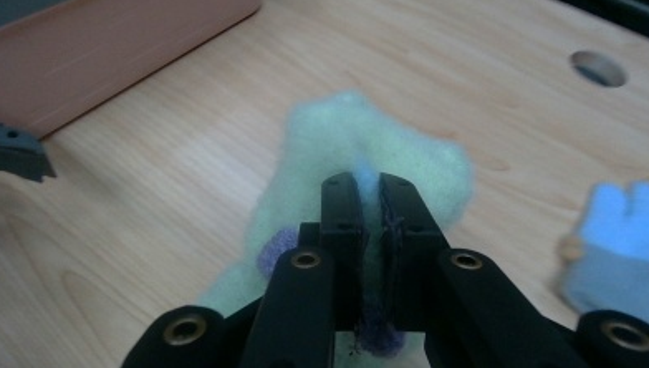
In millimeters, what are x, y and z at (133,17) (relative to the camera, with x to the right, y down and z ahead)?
(-119, -103, 224)

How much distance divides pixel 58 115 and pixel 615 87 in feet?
1.406

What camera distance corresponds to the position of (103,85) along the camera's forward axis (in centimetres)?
23.6

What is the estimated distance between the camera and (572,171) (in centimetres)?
25.1

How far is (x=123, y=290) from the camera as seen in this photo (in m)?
0.182

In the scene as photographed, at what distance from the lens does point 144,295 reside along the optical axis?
0.596 feet

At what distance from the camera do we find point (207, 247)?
0.650 feet

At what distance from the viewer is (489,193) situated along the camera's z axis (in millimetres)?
235

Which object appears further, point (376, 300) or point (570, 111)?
point (570, 111)

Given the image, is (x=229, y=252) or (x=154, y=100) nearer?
(x=229, y=252)

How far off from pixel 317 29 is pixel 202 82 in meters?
0.113

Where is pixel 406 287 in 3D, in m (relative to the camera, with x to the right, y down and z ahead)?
(0.017, 0.022, 0.076)

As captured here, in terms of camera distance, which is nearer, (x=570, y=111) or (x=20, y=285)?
(x=20, y=285)

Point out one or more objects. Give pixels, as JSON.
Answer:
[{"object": "green mitten", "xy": [368, 156]}]

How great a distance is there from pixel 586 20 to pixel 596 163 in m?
0.199

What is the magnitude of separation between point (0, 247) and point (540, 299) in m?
0.292

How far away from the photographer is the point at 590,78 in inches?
12.30

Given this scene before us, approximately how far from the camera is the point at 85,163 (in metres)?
0.221
